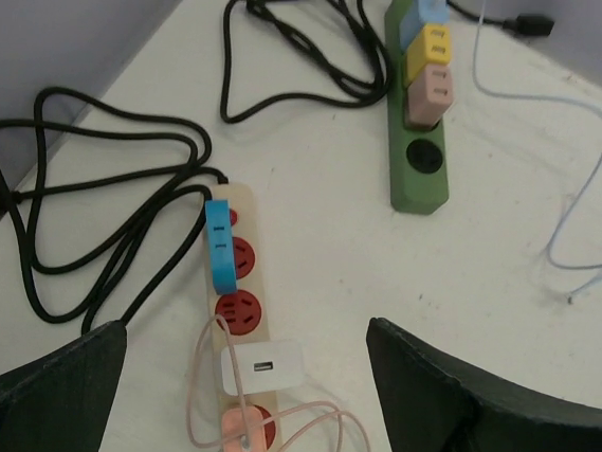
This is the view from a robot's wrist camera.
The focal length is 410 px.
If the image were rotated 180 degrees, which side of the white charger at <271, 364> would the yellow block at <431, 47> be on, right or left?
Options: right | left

left

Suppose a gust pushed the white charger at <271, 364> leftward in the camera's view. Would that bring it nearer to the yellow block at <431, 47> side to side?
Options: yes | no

no

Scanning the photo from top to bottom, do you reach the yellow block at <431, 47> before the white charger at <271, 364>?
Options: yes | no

yes

